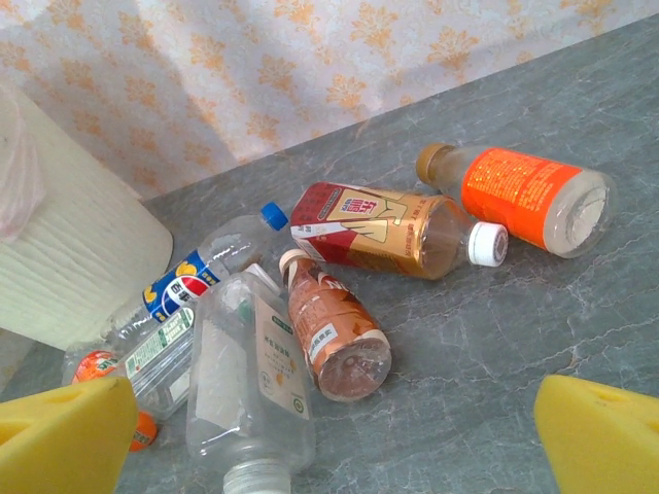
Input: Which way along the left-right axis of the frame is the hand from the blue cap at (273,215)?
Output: right
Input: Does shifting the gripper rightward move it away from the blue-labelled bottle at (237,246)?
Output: yes
